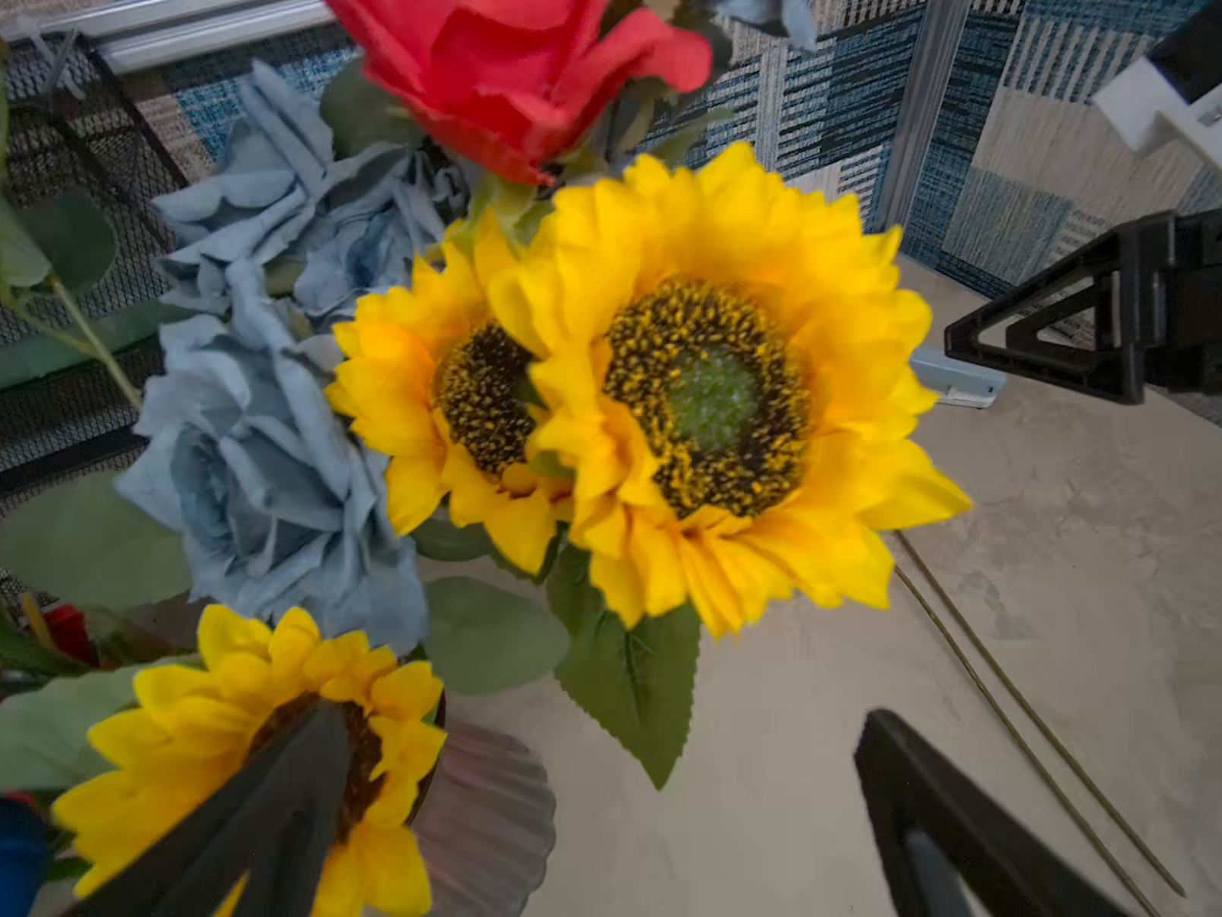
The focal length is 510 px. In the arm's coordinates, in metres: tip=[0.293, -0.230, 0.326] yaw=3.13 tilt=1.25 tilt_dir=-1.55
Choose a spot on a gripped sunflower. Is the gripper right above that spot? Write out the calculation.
Gripped sunflower: pixel (428, 387)
Spot straight below the gripper: (676, 905)
Error right in the picture ≈ -0.047 m
Error up in the picture ≈ 0.074 m
Picture right, in the arm's axes = (cos(yaw), sin(yaw)) = (cos(3.13), sin(3.13)) = (-1.000, 0.012)
Picture up, in the arm's axes = (-sin(yaw), cos(yaw)) = (-0.012, -1.000)
Move = error right · picture right + error up · picture up = -0.047 · (-1.000, 0.012) + 0.074 · (-0.012, -1.000) = (0.046, -0.075) m
Target = tip + move = (0.293, -0.230) + (0.046, -0.075) = (0.339, -0.305) m
Distance to move = √(0.046² + (-0.075)²) = 0.088 m
Lined up (within 0.02 m)? 0.088 ≥ 0.02, so no
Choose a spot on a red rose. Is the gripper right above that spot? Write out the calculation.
Red rose: pixel (505, 74)
Spot straight below the gripper: (676, 905)
Error right in the picture ≈ -0.011 m
Error up in the picture ≈ 0.082 m
Picture right, in the arm's axes = (cos(yaw), sin(yaw)) = (cos(3.13), sin(3.13)) = (-1.000, 0.012)
Picture up, in the arm's axes = (-sin(yaw), cos(yaw)) = (-0.012, -1.000)
Move = error right · picture right + error up · picture up = -0.011 · (-1.000, 0.012) + 0.082 · (-0.012, -1.000) = (0.010, -0.082) m
Target = tip + move = (0.293, -0.230) + (0.010, -0.082) = (0.303, -0.312) m
Distance to move = √(0.010² + (-0.082)²) = 0.083 m
Lined up (within 0.02 m)? 0.083 ≥ 0.02, so no
